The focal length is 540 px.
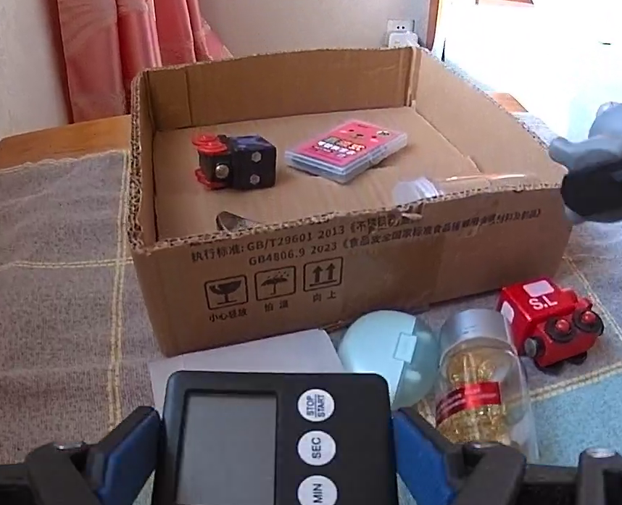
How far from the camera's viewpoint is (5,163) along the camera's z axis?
439 millimetres

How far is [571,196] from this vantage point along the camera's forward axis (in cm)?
18.0

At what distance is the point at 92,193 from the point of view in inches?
15.30

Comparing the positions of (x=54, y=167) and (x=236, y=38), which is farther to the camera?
(x=236, y=38)

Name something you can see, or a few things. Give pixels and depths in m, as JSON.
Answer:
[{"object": "pale round case", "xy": [385, 349], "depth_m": 0.261}, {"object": "blanket", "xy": [22, 325], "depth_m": 0.279}, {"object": "capsule bottle", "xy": [475, 382], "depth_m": 0.221}, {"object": "timer", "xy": [273, 451], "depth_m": 0.136}, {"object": "box", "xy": [342, 266], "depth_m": 0.267}, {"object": "red train", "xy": [552, 322], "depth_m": 0.271}]

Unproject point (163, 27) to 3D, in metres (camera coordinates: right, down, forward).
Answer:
(-0.292, -0.463, 1.004)

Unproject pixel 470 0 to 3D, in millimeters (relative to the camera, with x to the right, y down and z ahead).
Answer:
(436, -681, 1301)

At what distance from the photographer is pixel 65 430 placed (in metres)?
0.243

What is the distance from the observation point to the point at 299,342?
0.793ft

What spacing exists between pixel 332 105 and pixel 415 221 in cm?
25.3

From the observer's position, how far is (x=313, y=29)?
1473mm

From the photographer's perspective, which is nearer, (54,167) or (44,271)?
(44,271)

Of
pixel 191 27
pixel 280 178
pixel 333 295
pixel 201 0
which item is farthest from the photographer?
pixel 201 0

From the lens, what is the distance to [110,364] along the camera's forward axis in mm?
271

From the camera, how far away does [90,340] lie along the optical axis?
0.284m

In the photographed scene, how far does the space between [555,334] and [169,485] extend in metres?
0.216

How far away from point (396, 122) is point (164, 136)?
20.3 cm

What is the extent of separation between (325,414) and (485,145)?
0.302m
